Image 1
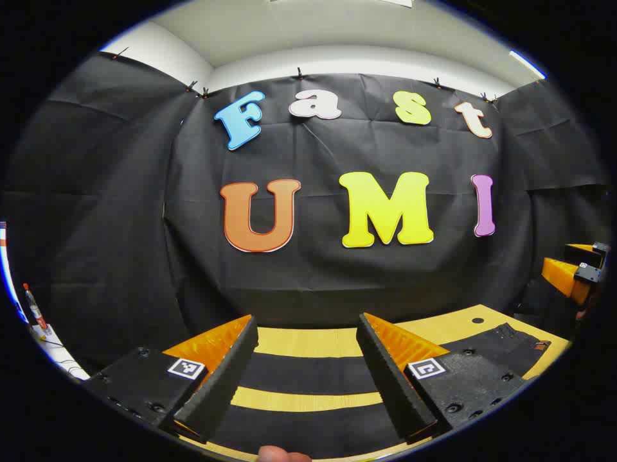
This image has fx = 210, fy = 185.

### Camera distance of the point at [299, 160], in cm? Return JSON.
{"answer_cm": 65.6}

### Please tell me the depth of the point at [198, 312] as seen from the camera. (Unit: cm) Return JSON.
{"answer_cm": 64.5}

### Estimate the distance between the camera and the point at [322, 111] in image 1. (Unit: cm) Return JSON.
{"answer_cm": 65.1}

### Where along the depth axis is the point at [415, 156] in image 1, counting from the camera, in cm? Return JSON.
{"answer_cm": 63.8}

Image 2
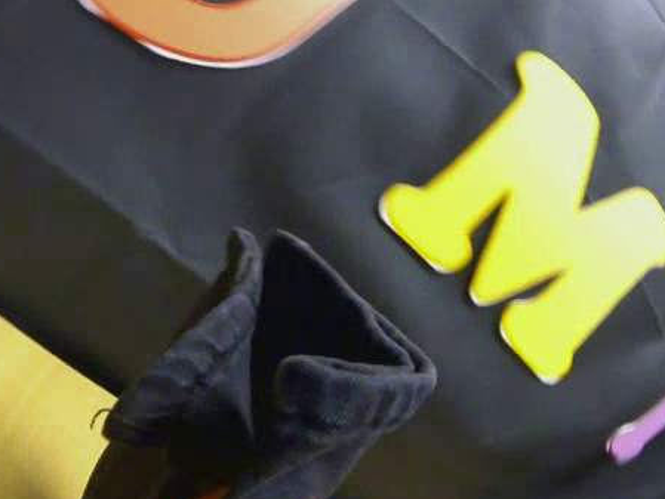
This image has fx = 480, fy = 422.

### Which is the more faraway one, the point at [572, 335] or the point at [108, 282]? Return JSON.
{"answer": "point at [572, 335]"}

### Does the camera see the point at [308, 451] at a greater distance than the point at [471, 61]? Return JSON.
{"answer": false}

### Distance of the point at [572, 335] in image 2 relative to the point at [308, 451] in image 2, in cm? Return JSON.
{"answer_cm": 55.5}

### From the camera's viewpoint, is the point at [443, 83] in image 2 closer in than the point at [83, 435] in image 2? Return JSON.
{"answer": false}

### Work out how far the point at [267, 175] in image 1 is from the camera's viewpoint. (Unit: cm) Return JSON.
{"answer_cm": 65.6}

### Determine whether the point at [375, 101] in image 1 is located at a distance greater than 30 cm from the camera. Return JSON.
{"answer": true}

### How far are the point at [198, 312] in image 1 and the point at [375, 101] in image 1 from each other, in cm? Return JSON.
{"answer_cm": 119.2}

